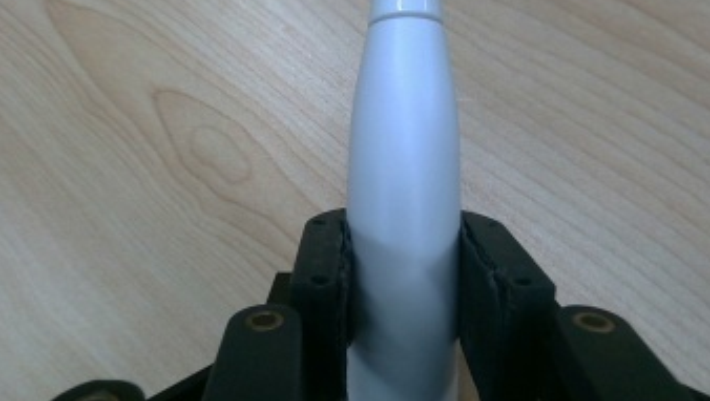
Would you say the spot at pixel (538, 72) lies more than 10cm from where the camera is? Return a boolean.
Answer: True
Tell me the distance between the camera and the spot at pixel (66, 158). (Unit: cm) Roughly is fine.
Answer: 16cm.
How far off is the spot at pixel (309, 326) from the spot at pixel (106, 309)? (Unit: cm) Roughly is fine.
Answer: 10cm.
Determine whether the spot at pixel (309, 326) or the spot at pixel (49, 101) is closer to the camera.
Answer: The spot at pixel (309, 326).
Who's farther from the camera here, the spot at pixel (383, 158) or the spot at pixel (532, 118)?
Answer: The spot at pixel (532, 118).
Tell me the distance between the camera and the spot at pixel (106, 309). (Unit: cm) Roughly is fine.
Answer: 15cm.
